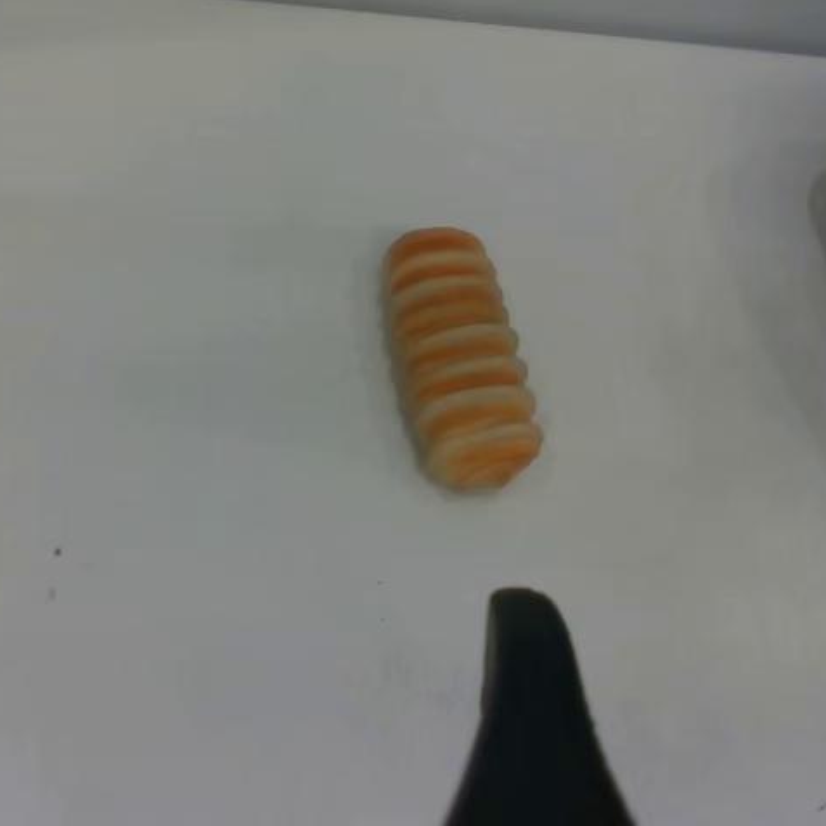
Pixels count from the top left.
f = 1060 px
- the bread at <461, 355> aperture needed: 6.9 centimetres
- the bread at <461, 355> depth estimate: 52.5 centimetres
